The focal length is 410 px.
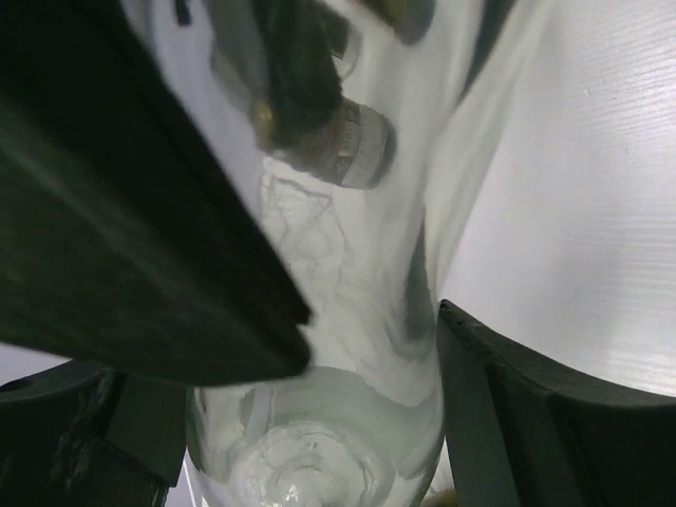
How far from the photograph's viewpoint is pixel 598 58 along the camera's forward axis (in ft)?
0.898

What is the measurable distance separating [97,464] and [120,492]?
14mm

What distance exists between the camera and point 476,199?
33.6 cm

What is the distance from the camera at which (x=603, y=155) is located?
26.9 centimetres

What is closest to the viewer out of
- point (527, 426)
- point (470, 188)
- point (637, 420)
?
point (637, 420)

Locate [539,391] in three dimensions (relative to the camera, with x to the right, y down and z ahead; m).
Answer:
(0.035, 0.024, 0.073)

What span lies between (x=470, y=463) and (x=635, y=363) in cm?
20.7

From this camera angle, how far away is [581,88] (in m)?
0.281

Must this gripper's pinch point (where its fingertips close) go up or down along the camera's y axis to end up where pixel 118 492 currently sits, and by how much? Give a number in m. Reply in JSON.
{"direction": "down", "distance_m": 0.031}

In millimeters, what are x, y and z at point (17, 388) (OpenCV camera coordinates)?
(-59, 24, 75)

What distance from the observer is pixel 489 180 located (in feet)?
1.078

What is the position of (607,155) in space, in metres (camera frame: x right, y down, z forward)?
(0.175, -0.067, 0.268)

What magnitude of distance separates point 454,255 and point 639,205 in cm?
13.5

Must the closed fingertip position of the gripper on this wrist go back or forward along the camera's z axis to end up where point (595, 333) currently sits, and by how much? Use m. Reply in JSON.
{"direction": "forward", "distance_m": 0.121}

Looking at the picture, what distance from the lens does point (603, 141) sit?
0.885ft

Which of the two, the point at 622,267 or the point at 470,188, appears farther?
the point at 470,188

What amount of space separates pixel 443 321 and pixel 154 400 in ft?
0.286

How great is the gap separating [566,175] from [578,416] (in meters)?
0.269

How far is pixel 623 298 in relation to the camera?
0.850ft

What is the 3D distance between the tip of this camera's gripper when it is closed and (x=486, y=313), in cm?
21.8

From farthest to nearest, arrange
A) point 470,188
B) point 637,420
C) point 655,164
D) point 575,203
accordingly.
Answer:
1. point 470,188
2. point 575,203
3. point 655,164
4. point 637,420

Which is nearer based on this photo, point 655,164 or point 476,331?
point 476,331

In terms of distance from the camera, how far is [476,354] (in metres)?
0.102

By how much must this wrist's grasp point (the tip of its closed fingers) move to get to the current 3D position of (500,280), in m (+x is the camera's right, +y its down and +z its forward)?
(0.130, -0.002, 0.171)

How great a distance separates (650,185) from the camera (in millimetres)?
251

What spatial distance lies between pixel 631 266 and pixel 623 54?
0.448 feet

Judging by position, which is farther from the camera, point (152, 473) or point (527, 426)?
point (152, 473)
